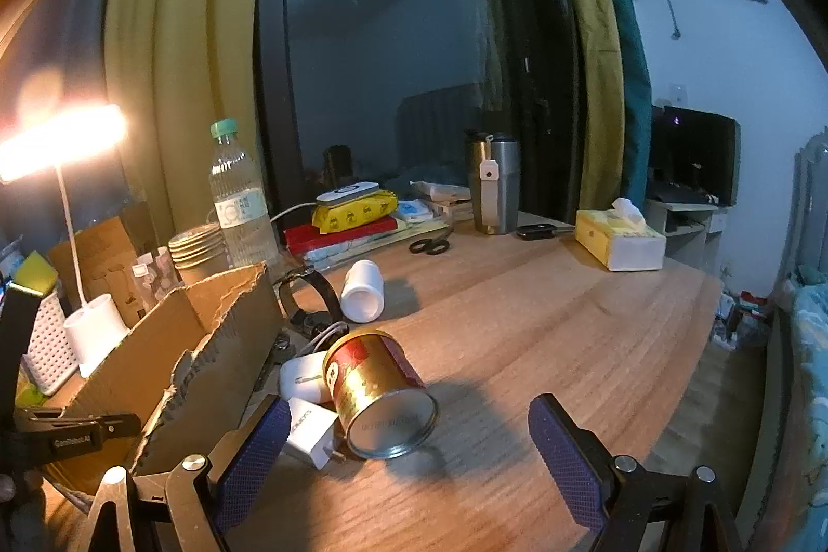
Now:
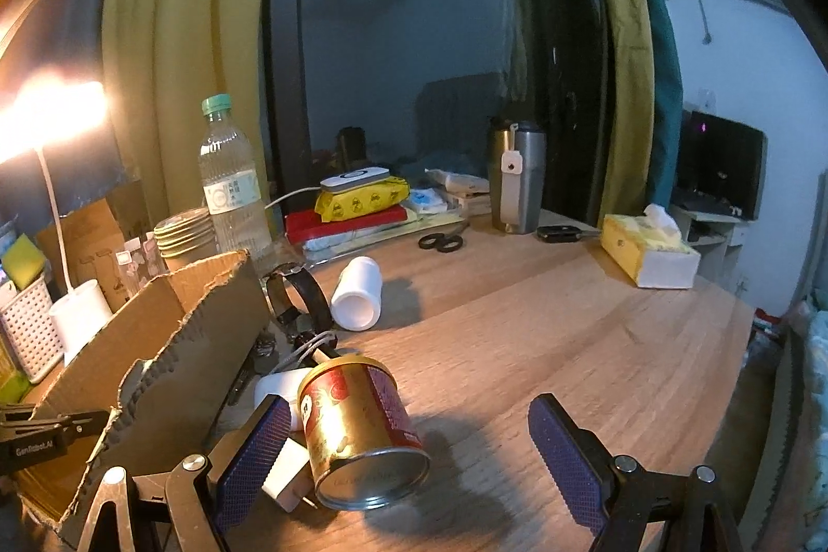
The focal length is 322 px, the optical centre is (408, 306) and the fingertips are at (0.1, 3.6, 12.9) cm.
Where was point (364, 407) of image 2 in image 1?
[382, 363]
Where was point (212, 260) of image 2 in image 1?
[229, 273]
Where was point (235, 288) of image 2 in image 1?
[257, 294]
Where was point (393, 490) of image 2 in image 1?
[410, 437]
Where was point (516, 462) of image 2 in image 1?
[509, 412]
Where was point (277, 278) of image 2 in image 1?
[290, 282]
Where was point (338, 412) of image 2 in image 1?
[361, 369]
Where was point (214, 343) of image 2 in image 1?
[243, 341]
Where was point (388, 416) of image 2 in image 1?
[402, 369]
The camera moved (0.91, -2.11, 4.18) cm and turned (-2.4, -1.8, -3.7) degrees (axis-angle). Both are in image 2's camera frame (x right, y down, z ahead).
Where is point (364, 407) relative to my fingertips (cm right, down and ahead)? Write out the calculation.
Match in image 1: (382, 363)
Lens distortion: small
With the camera's turn undone = (382, 363) rotated by (2.4, 1.8, 3.7) degrees = (389, 348)
Shift in y = 348 - 407 = -59 px
Pixels from centre = 348 - 306 = 42 px
Depth = (focal length * move down - pixels from centre * move ahead) / shift = (322 * (-2.11) - 42 * 4.18) / (-59) = (-679.42 - 175.56) / (-59) = -854.98 / (-59) = 14.5 cm
Right of the camera ≈ -2.1 cm
Down from the camera ≈ 4.8 cm
Offset = (right, down, depth) - fingertips = (-2.1, 4.8, 14.5) - (0.1, 3.6, 12.9) = (-2.2, 1.2, 1.6) cm
If I closed now, would that point be between the fingertips? maybe
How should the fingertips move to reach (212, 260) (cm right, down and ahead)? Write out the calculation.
Match in image 1: (229, 273)
Lens distortion: too large to triangulate
Estimated depth ≈ 25.5 cm
Right of the camera ≈ -18.2 cm
Down from the camera ≈ -4.2 cm
Offset = (right, down, depth) - fingertips = (-18.2, -4.2, 25.5) - (0.1, 3.6, 12.9) = (-18.3, -7.8, 12.6) cm
If I closed now, would that point be between the fingertips? no
